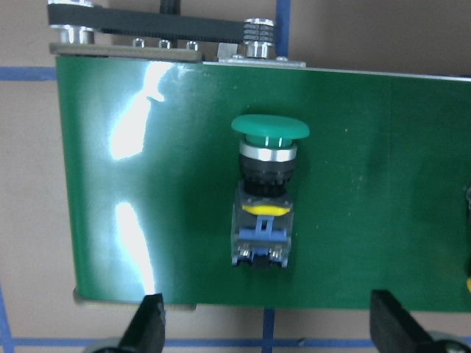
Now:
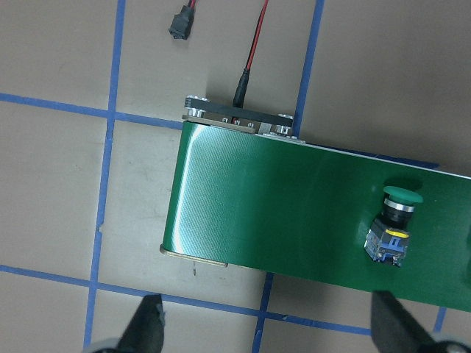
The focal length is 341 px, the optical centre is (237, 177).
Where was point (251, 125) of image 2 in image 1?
[193, 46]
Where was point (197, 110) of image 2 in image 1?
[77, 29]
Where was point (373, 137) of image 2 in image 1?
[415, 44]
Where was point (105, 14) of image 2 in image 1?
out of view
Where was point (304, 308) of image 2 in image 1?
[327, 325]
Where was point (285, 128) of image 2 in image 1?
[263, 45]
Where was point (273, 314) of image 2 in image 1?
[283, 340]
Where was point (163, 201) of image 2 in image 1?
hidden
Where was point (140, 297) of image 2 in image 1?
[81, 349]
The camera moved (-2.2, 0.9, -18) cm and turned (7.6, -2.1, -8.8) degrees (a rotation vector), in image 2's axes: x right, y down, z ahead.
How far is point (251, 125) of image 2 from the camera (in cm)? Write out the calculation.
Match in image 1: (193, 46)
Lens distortion: small
Without the rotation = (193, 46) rotated by (-7.6, 2.1, 8.8) degrees = (223, 92)
Shift in y = 92 - 125 = -33 px
Pixels from centre = 92 - 177 = -85 px
Depth = (focal length * move down - pixels from centre * move ahead) / shift = (341 * 0.9 - (-85) * (-18)) / (-33) = (306.9 - 1530) / (-33) = -1223.1 / (-33) = 37.1 cm
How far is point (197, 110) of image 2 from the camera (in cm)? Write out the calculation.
Match in image 1: (77, 29)
Lens distortion: small
Without the rotation = (77, 29) rotated by (-7.6, 2.1, 8.8) degrees = (119, 62)
Shift in x = 119 - 197 = -78 px
Pixels from centre = 119 - 237 = -118 px
Depth = (focal length * move right - pixels from centre * move ahead) / shift = (341 * (-2.2) - (-118) * (-18)) / (-78) = (-750.2 - 2124) / (-78) = -2874.2 / (-78) = 36.8 cm
